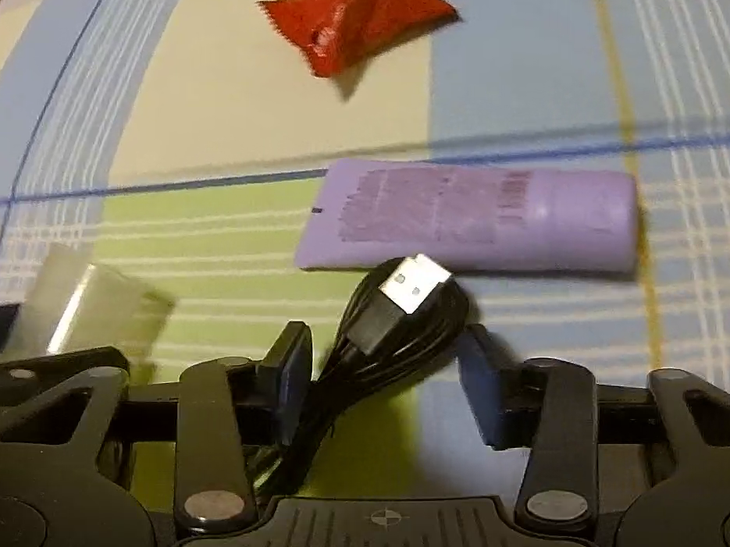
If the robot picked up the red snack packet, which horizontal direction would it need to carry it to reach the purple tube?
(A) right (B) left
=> A
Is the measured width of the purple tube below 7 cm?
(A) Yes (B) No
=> A
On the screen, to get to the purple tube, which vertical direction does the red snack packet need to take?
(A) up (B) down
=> B
